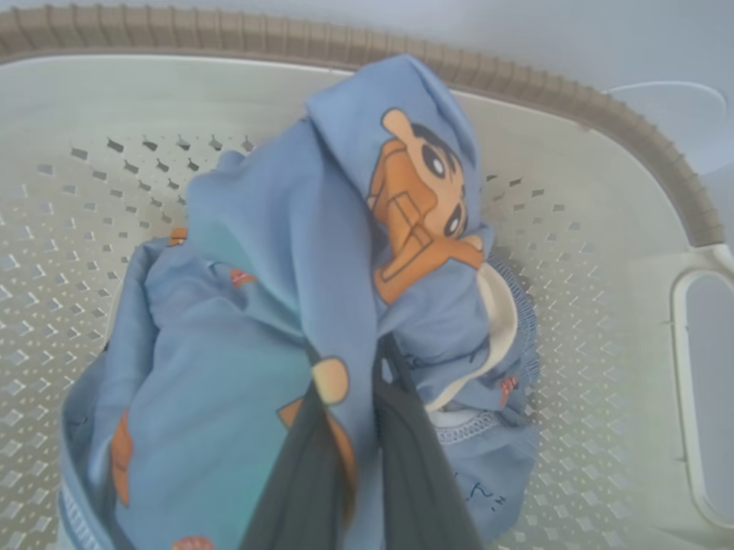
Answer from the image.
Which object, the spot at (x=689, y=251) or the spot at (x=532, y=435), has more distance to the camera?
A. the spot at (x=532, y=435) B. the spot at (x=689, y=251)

A. the spot at (x=532, y=435)

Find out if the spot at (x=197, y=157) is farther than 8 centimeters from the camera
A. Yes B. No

A. Yes

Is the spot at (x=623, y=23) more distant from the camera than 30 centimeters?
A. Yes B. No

B. No

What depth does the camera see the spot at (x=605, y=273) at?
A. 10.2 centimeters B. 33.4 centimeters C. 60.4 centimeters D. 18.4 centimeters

D. 18.4 centimeters

